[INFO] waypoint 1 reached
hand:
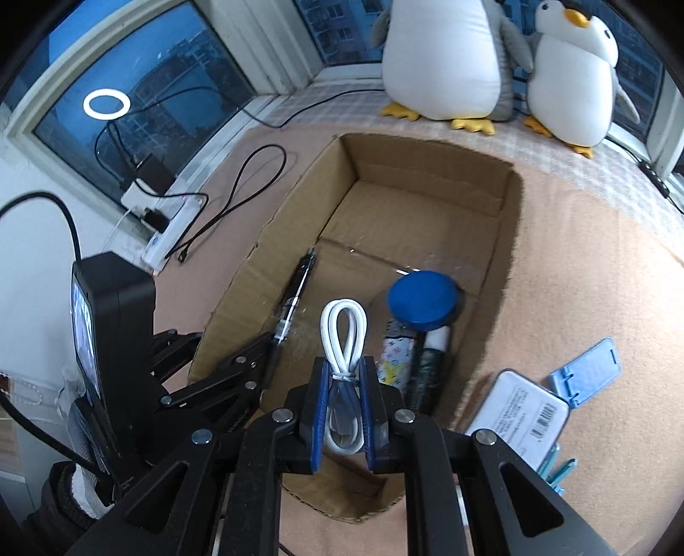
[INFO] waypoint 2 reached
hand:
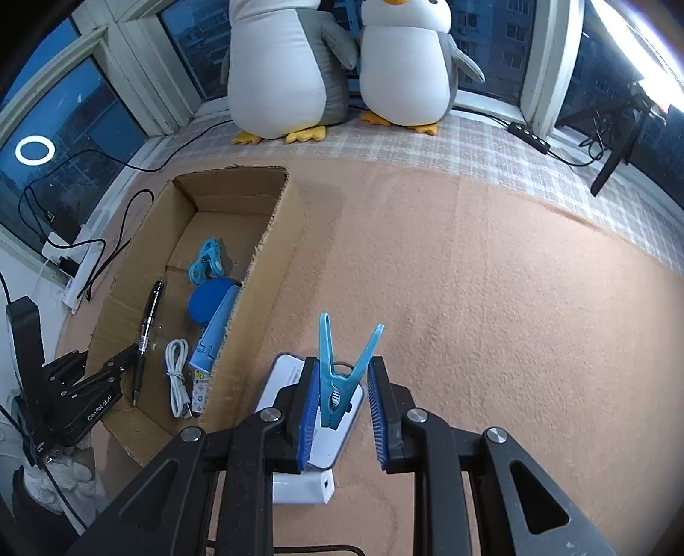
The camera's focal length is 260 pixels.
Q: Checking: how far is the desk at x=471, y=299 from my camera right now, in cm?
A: About 20.1cm.
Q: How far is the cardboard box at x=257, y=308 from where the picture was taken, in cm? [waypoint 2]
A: 18.7cm from the camera.
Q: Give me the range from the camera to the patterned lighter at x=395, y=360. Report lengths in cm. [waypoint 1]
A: 17.9cm, roughly.
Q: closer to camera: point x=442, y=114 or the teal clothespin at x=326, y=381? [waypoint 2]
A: I'd say the teal clothespin at x=326, y=381.
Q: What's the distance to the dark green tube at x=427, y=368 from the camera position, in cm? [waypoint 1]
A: Close to 16.6cm.
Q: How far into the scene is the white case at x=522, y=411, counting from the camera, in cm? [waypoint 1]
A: It's 13.2cm away.
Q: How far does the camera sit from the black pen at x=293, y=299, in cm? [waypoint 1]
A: About 22.4cm from the camera.
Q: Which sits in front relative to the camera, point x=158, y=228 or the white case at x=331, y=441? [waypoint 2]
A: The closer one is the white case at x=331, y=441.
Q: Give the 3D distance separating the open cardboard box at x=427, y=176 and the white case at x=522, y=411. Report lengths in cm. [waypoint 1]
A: ~20.5cm
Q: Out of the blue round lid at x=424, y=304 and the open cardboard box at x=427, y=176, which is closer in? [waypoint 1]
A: That would be the blue round lid.
